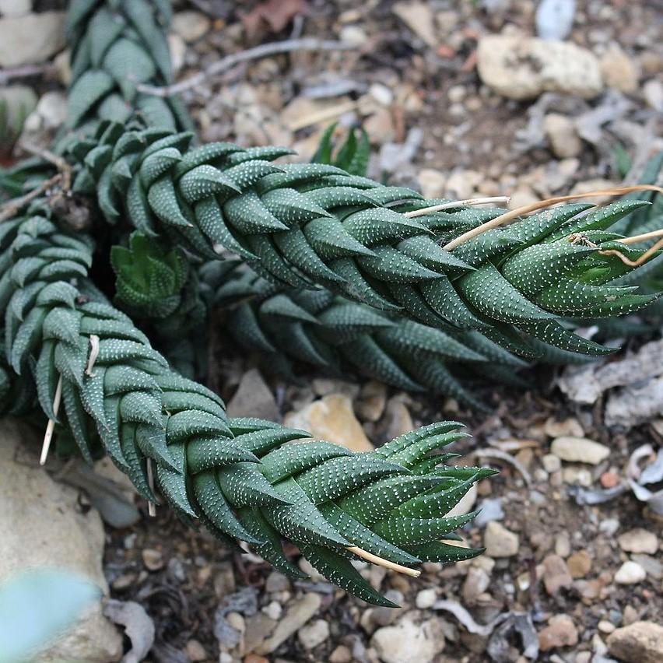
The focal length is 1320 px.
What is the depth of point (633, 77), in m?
0.570
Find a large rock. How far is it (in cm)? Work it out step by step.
Position in the image: (538, 68)
Edge pixels: (477, 58), (600, 75)
Apparent size = sqrt((600 - 477)^2 + (75 - 58)^2) = 124 px
Physical size: about 5.3 cm
Distance from the camera = focal length * physical size / apparent size = 1320 * 5.3 / 124 = 56.4 cm
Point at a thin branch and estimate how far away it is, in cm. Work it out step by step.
Position in the image: (245, 57)
Edge pixels: (139, 90), (352, 43)
Apparent size = sqrt((352 - 139)^2 + (90 - 43)^2) = 218 px
Physical size: about 9.2 cm
Distance from the camera = focal length * physical size / apparent size = 1320 * 9.2 / 218 = 55.7 cm
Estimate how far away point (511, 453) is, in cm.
48.1
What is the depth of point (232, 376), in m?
0.492
